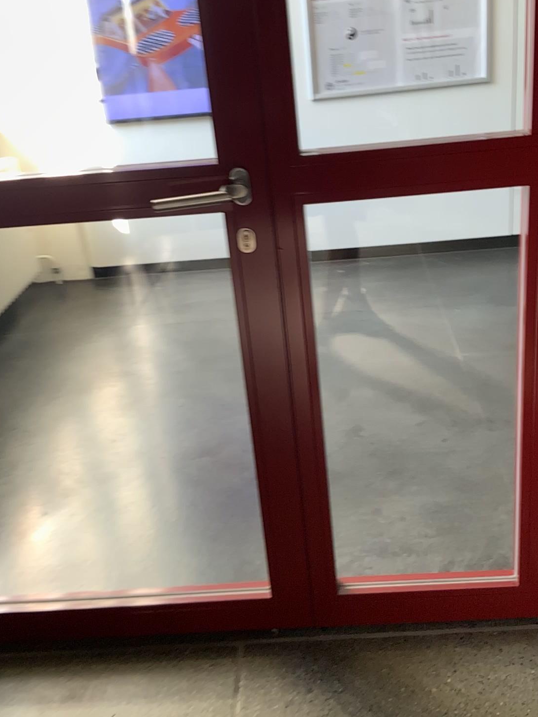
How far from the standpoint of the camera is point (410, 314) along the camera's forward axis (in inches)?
137

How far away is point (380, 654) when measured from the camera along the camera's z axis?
5.84 feet

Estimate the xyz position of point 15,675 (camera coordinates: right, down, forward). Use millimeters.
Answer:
(-575, 720, 1841)

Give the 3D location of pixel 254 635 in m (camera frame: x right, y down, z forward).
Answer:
(-0.03, 0.64, 1.87)

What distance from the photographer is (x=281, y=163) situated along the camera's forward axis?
1393 millimetres

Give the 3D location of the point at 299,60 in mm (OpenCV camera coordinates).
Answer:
(149, -1461, 3802)

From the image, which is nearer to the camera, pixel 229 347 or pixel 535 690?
pixel 535 690

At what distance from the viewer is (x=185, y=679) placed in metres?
1.77

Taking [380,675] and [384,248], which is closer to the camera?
[380,675]

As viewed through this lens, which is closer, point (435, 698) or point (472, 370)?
point (435, 698)

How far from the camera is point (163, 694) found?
1.74 metres

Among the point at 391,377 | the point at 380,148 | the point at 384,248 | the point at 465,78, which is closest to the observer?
the point at 380,148

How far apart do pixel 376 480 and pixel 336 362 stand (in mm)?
834

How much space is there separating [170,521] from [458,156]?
4.48ft

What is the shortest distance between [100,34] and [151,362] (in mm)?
1730

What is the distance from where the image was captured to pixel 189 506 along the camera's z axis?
7.70 ft

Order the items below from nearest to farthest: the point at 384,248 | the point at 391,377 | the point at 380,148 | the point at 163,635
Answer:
the point at 380,148
the point at 163,635
the point at 391,377
the point at 384,248

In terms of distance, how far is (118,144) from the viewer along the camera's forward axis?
3.98m

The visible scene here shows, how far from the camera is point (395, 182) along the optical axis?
4.59 feet

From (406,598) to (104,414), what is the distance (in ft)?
4.84

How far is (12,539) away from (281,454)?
3.38 feet

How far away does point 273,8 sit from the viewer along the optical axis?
1.29 m

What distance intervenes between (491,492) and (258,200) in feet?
4.12
